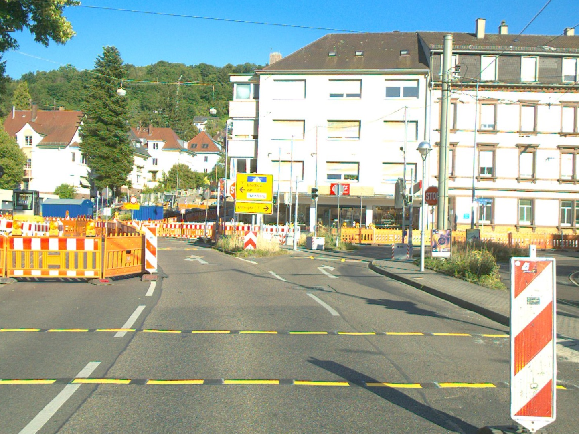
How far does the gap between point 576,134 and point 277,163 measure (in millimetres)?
22157

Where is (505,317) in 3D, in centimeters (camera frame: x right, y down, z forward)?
(352, 155, 1061)

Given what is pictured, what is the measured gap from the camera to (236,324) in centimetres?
946

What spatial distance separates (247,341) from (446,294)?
672cm

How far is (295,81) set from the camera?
4979cm

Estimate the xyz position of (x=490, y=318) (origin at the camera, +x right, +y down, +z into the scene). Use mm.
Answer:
(3322, 1607, 10773)

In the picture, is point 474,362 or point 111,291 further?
point 111,291

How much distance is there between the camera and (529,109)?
48321 millimetres

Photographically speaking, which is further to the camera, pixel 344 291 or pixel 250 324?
pixel 344 291

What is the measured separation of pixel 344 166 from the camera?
1931 inches

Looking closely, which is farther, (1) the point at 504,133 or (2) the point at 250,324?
(1) the point at 504,133

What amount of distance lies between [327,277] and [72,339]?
10375 millimetres

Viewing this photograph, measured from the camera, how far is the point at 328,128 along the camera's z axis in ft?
162

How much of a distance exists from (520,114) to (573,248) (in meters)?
11.1

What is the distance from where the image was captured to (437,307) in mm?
11895

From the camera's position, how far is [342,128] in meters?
49.1

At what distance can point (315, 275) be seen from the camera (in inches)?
730

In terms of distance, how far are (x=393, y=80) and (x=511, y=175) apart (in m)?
10.9

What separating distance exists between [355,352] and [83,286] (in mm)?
8837

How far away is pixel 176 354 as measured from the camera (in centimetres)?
741

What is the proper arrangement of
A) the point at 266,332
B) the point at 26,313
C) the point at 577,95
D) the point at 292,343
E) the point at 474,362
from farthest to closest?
the point at 577,95, the point at 26,313, the point at 266,332, the point at 292,343, the point at 474,362

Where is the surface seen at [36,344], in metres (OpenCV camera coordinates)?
(-3.07, 1.47, 7.79)

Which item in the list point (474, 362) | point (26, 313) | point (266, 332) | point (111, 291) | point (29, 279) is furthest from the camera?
point (29, 279)
